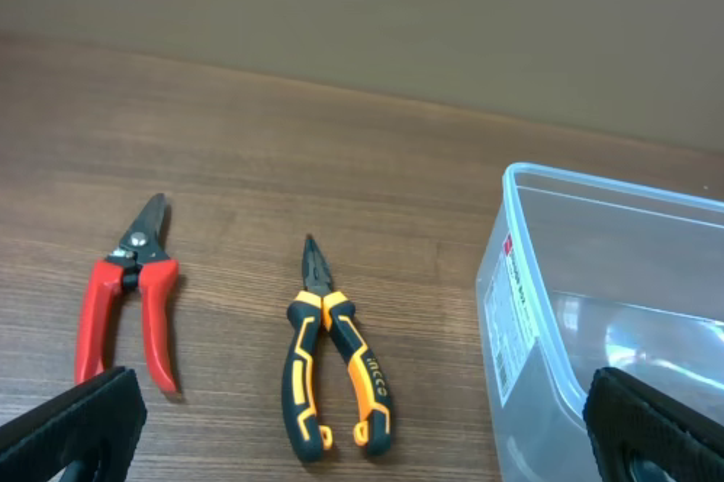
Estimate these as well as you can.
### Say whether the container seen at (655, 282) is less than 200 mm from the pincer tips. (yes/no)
no

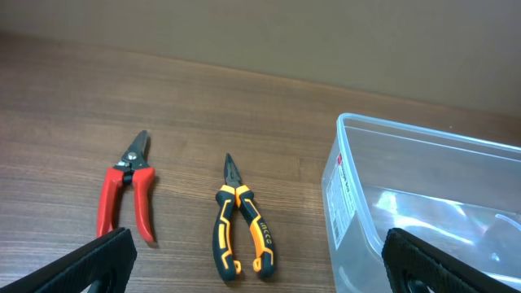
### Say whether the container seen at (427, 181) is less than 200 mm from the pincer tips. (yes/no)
no

